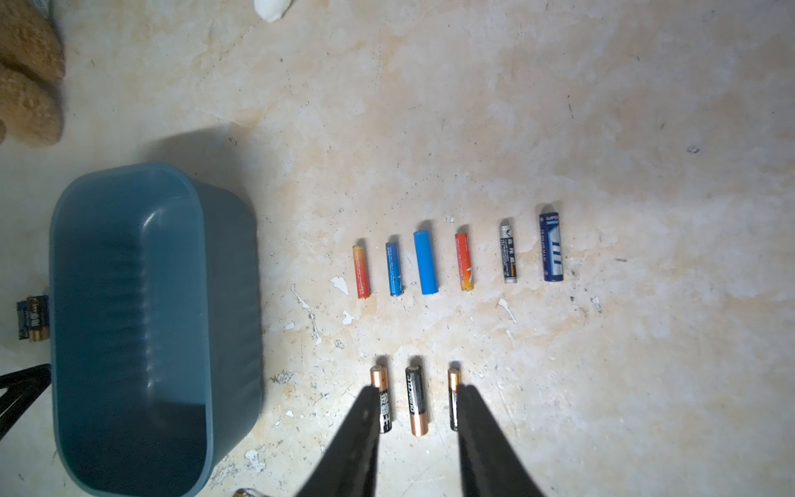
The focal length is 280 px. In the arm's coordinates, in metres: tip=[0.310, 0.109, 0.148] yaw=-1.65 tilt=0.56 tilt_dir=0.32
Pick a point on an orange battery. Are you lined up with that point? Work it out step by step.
Orange battery: at (462, 240)
Where the gripper would land: (445, 318)
Offset right in the picture ≈ 0.014 m
Offset up in the picture ≈ 0.059 m
Picture right, in the arm's axes = (cos(yaw), sin(yaw)) = (cos(-1.65), sin(-1.65)) = (-0.079, -0.997)
Picture up, in the arm's axes = (-sin(yaw), cos(yaw)) = (0.997, -0.079)
Move = offset right × picture right + offset up × picture up = 0.014 × (-0.079, -0.997) + 0.059 × (0.997, -0.079) = (0.058, -0.019) m
New position = tip + move = (0.310, 0.109) + (0.058, -0.019) = (0.368, 0.090) m
Length of the move = √(0.058² + (-0.019)²) = 0.061 m
Lined up (within 0.02 m)? 0.061 ≥ 0.02, so no
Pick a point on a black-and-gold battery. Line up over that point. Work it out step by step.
Black-and-gold battery: at (377, 371)
Where the gripper would land: (445, 318)
Offset right in the picture ≈ -0.055 m
Offset up in the picture ≈ -0.041 m
Picture right, in the arm's axes = (cos(yaw), sin(yaw)) = (cos(-1.65), sin(-1.65)) = (-0.079, -0.997)
Picture up, in the arm's axes = (-sin(yaw), cos(yaw)) = (0.997, -0.079)
Move = offset right × picture right + offset up × picture up = -0.055 × (-0.079, -0.997) + (-0.041) × (0.997, -0.079) = (-0.037, 0.058) m
New position = tip + move = (0.310, 0.109) + (-0.037, 0.058) = (0.273, 0.167) m
Length of the move = √((-0.037)² + 0.058²) = 0.069 m
Lined up already (within 0.02 m)? 0.069 ≥ 0.02, so no
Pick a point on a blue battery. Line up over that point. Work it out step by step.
Blue battery: at (423, 249)
Where the gripper would land: (445, 318)
Offset right in the picture ≈ -0.016 m
Offset up in the picture ≈ 0.053 m
Picture right, in the arm's axes = (cos(yaw), sin(yaw)) = (cos(-1.65), sin(-1.65)) = (-0.079, -0.997)
Picture up, in the arm's axes = (-sin(yaw), cos(yaw)) = (0.997, -0.079)
Move = offset right × picture right + offset up × picture up = -0.016 × (-0.079, -0.997) + 0.053 × (0.997, -0.079) = (0.054, 0.012) m
New position = tip + move = (0.310, 0.109) + (0.054, 0.012) = (0.364, 0.121) m
Length of the move = √(0.054² + 0.012²) = 0.055 m
Lined up already (within 0.02 m)? 0.055 ≥ 0.02, so no
